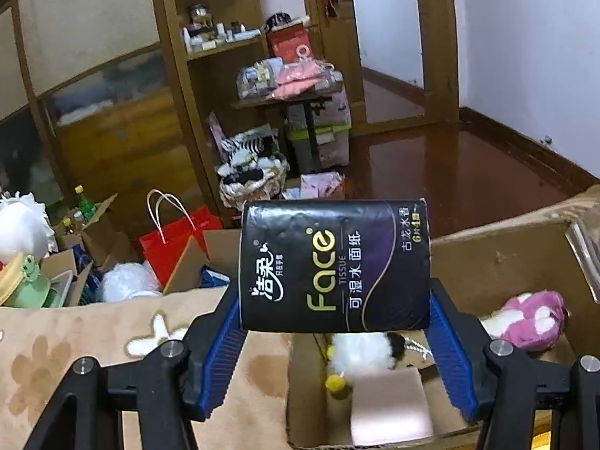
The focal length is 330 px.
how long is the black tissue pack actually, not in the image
About 2.4 inches.
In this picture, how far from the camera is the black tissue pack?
About 3.9 inches.
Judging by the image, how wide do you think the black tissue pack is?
About 1.7 inches.
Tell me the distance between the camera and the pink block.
About 6.9 inches.
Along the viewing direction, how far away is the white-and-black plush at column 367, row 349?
About 9.2 inches.
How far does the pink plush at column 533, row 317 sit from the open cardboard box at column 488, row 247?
About 2.9 inches.
